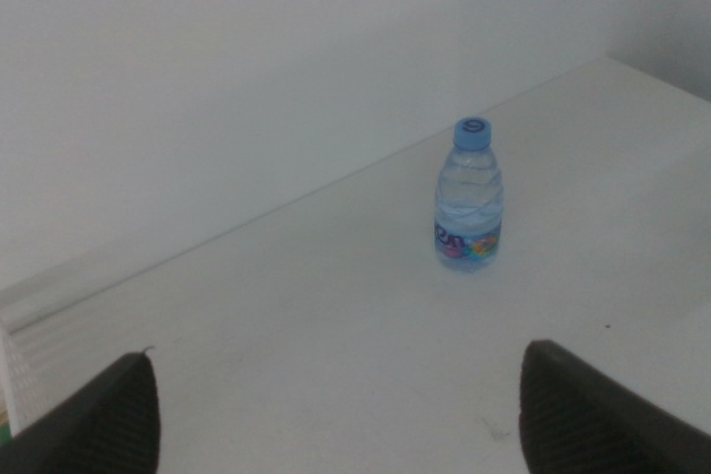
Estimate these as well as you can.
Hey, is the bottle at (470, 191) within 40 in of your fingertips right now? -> Yes.
